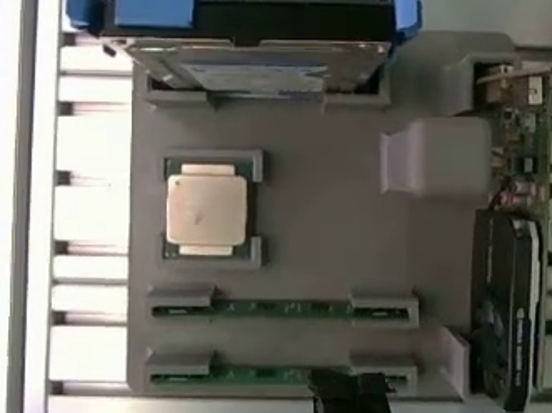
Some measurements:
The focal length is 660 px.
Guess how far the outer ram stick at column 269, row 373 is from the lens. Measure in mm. About 368 millimetres
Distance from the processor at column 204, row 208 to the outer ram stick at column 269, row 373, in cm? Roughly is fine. About 10 centimetres
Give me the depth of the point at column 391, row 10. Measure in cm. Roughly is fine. About 22 centimetres
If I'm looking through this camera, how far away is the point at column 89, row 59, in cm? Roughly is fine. About 38 centimetres
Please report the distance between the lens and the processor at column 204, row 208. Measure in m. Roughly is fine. About 0.36 metres
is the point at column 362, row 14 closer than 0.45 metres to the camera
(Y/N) Y
